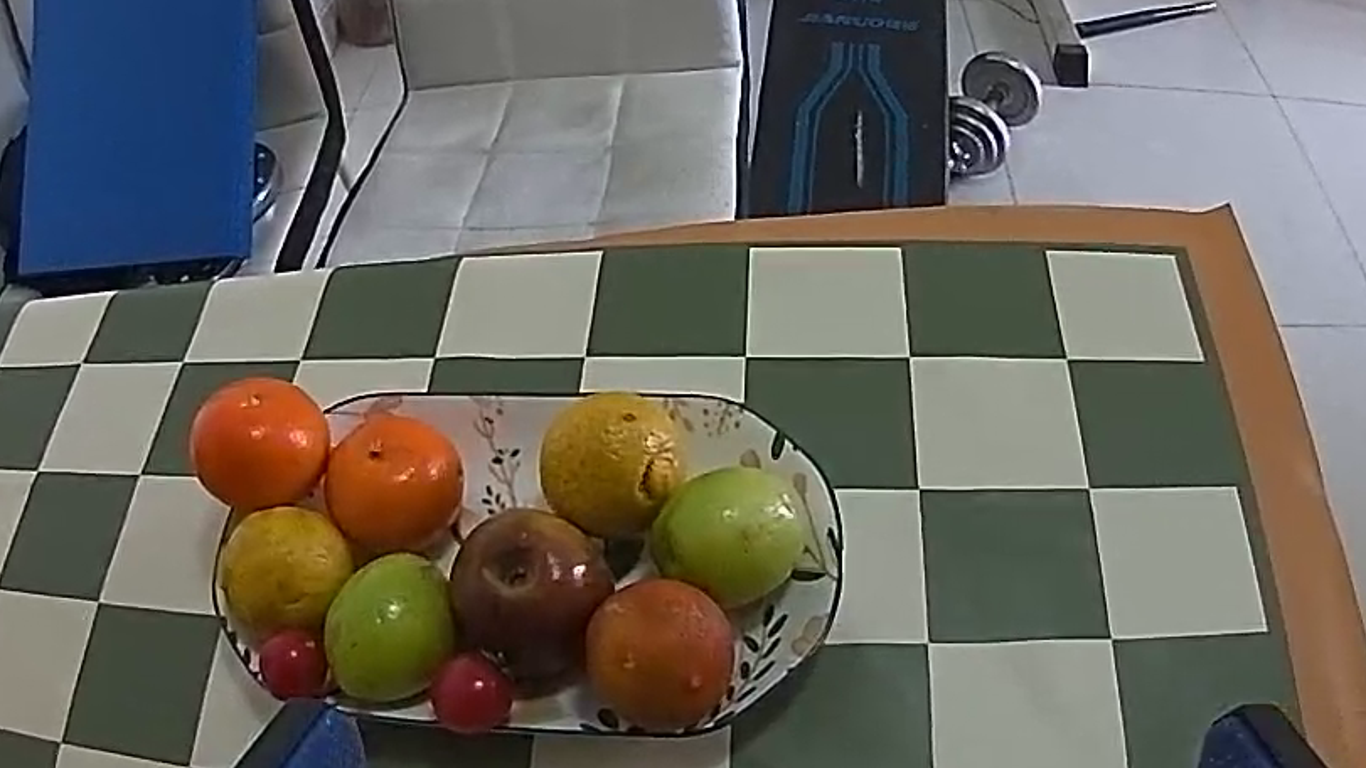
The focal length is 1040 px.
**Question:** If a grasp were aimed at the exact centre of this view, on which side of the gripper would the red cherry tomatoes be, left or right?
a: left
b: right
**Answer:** a

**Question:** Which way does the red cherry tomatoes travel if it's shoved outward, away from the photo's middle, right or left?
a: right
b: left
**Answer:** b

